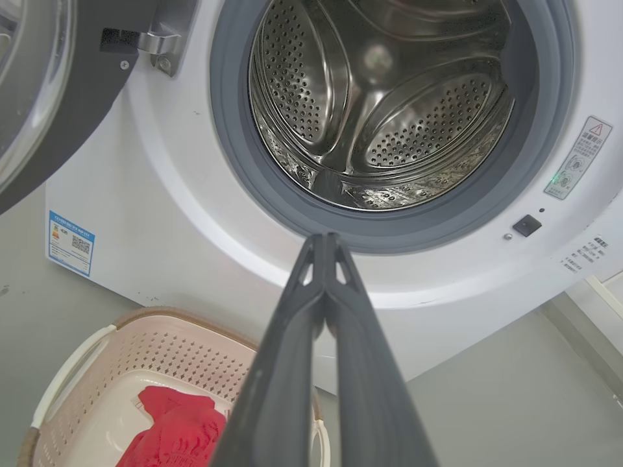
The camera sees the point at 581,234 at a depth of 317 millimetres.
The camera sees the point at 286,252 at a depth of 437 millimetres.
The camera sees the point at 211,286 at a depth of 477 millimetres.
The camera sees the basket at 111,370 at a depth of 448 millimetres.
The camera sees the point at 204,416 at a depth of 398 millimetres.
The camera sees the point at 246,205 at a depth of 405 millimetres.
